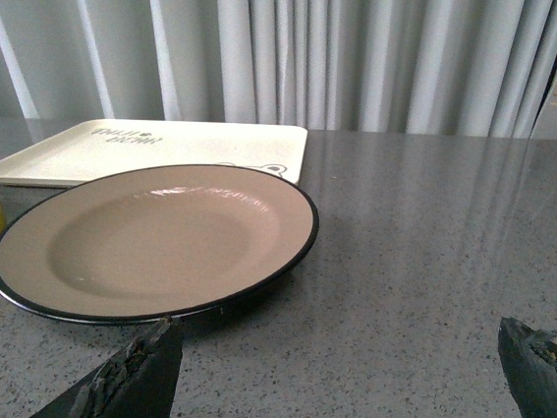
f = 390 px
Q: sideways move needed to align with the large round beige-tan plate at (147, 245) (inches)?
A: left 5.2
Q: How far ahead of your fingertips is the large round beige-tan plate at (147, 245), counting only the way the gripper faces (inches)? Leave out the unit.
A: 7.7
